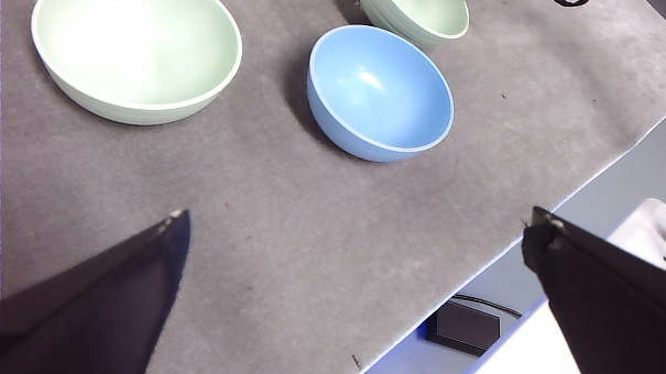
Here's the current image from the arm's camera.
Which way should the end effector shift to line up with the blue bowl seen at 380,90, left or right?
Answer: From what I can see, right.
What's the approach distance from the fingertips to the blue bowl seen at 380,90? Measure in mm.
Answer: 356mm or so.
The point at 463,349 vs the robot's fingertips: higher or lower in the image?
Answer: In the image, the point at 463,349 appears lower than the robot's fingertips.
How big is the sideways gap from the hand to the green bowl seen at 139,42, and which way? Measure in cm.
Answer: 18.0cm to the left or so.
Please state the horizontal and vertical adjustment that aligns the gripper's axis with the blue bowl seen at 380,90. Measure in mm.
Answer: It's 20mm to the right and 68mm down.
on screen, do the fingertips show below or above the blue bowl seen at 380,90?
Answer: In the frame, the fingertips are below the blue bowl seen at 380,90.
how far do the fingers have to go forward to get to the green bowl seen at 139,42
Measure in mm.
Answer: Approx. 291mm.
